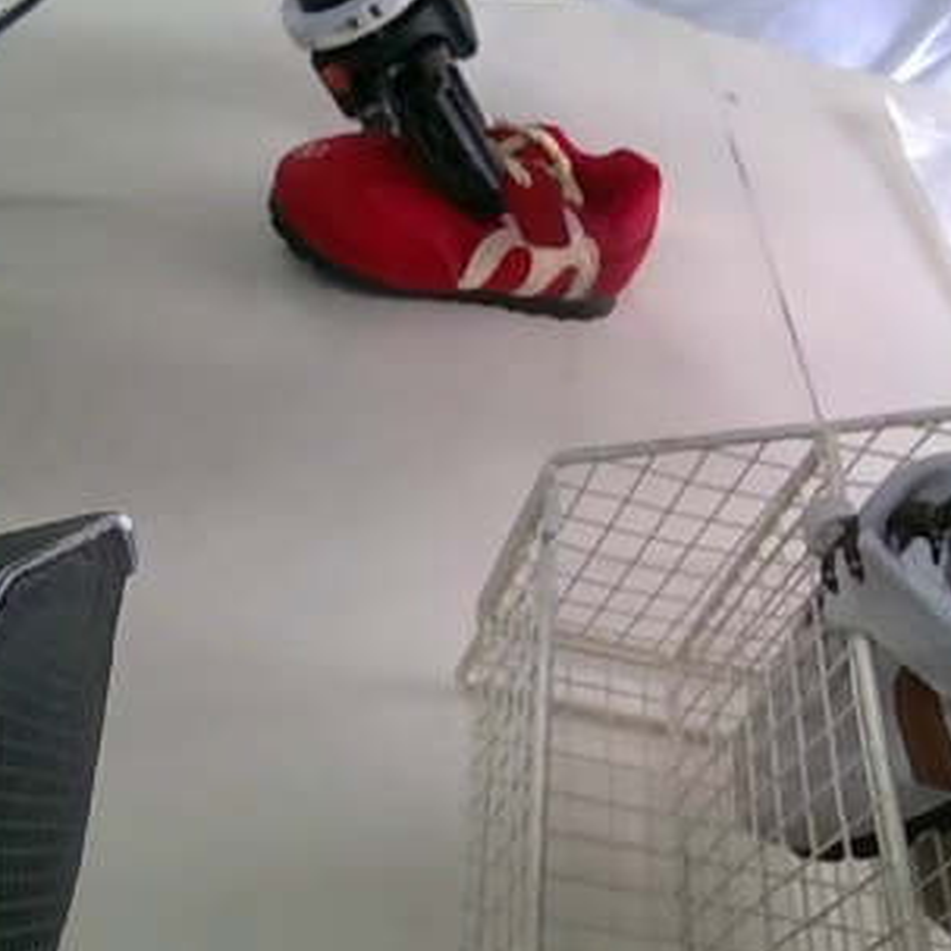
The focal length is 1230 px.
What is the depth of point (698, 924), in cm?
35.2
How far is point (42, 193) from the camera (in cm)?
48.0
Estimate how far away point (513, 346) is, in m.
0.49
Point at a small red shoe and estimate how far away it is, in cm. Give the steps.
Position in the image: (356, 208)
Endpoints: (276, 185), (652, 235)
Apparent size = √((652 - 276)² + (235 - 185)²) = 379 px
Real size ≈ 15.5 cm
Distance from the camera = focal length × real size / apparent size = 1230 × 15.5 / 379 = 50.3 cm
